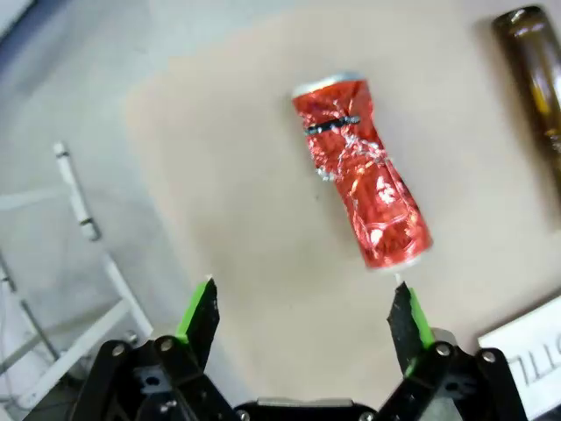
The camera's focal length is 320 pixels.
**Question:** Tell me the distance from the viewpoint to the point at (26, 279).
A. 49.6 inches
B. 69.5 inches
C. 97.3 inches
D. 136.3 inches
**Answer:** A. 49.6 inches

**Question:** Tell me by how much the point at (541, 157) is farther from the camera than the point at (481, 373).
A. 4.8 inches
B. 2.3 inches
**Answer:** A. 4.8 inches

**Question:** Next, the distance between the red can near (363, 182) and the point at (541, 157).
A. 13.4 inches
B. 3.4 inches
C. 6.7 inches
**Answer:** C. 6.7 inches

**Question:** Give the depth of the red can near (363, 182) relative to the camera.
A. 7.4 inches
B. 13.9 inches
**Answer:** A. 7.4 inches

**Question:** Depth-wise, how much farther is the point at (386, 29) than the point at (464, 374)?
A. 1.8 inches
B. 4.5 inches
C. 2.9 inches
D. 7.2 inches
**Answer:** B. 4.5 inches

**Question:** How far off is the point at (39, 89) from whoever took this picture?
A. 40.1 inches
B. 269.1 inches
C. 75.7 inches
D. 142.7 inches
**Answer:** A. 40.1 inches

